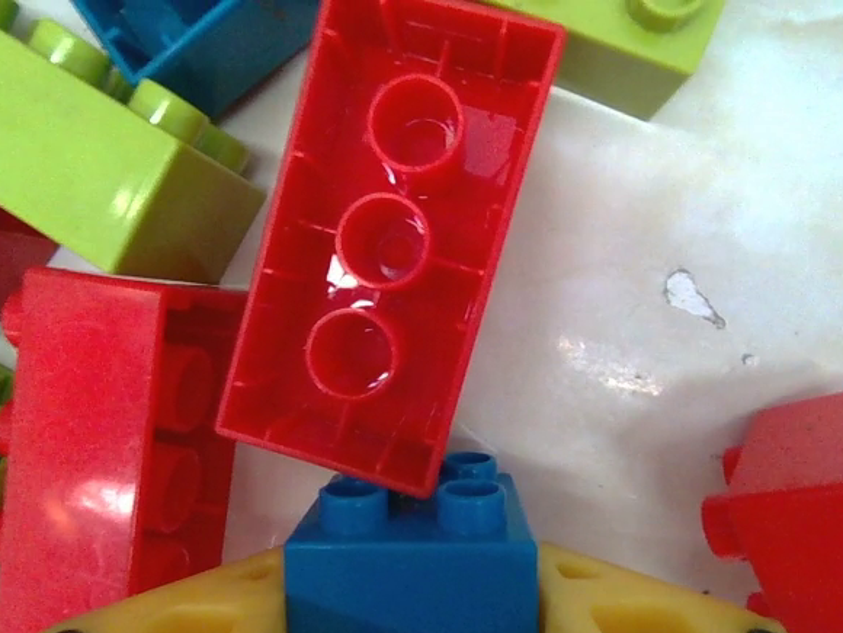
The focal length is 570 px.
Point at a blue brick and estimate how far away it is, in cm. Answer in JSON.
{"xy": [413, 600], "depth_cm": 7.2}
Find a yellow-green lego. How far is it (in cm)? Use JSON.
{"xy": [128, 178], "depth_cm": 7.2}
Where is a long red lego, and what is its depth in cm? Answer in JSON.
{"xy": [419, 112], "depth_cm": 8.2}
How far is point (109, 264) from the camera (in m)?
0.073
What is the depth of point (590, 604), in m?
0.069
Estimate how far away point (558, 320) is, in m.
0.097
